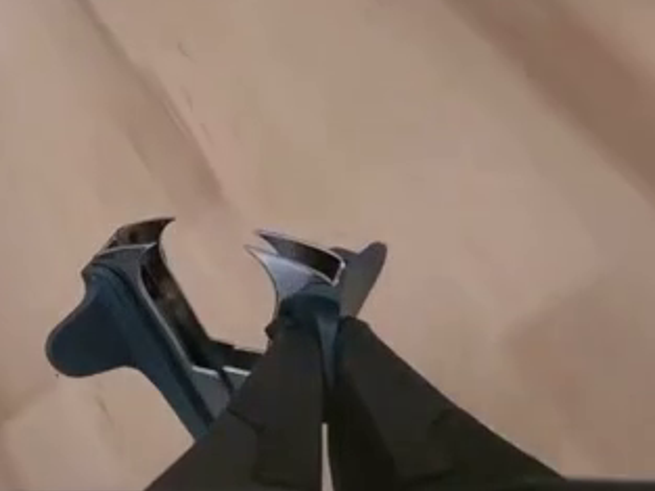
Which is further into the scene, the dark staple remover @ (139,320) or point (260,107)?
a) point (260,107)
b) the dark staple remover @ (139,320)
a) point (260,107)
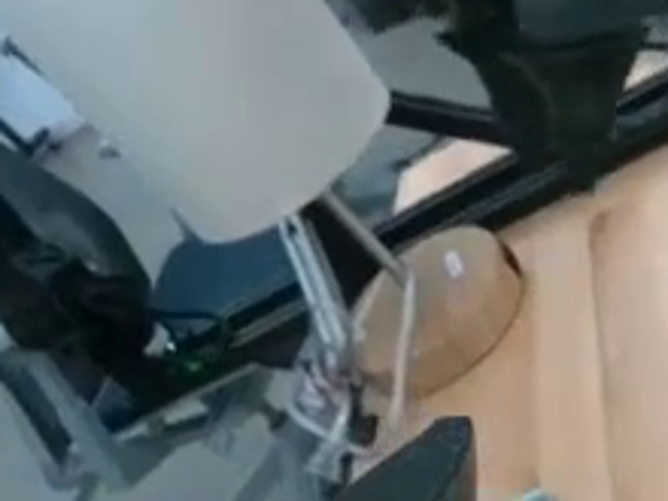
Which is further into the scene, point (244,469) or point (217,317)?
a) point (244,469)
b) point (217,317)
a) point (244,469)
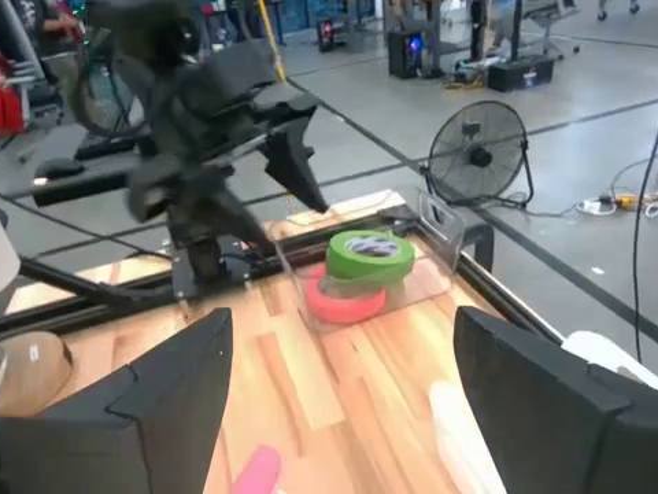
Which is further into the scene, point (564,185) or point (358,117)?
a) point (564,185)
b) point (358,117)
b) point (358,117)
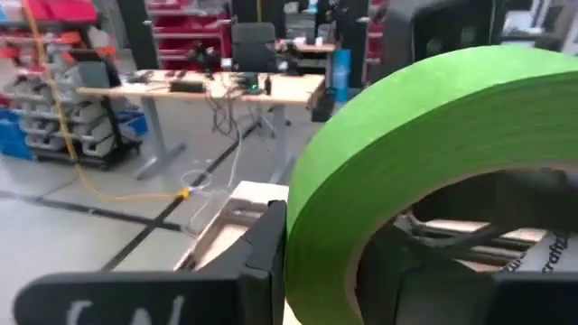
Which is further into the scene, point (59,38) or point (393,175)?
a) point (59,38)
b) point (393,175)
a) point (59,38)
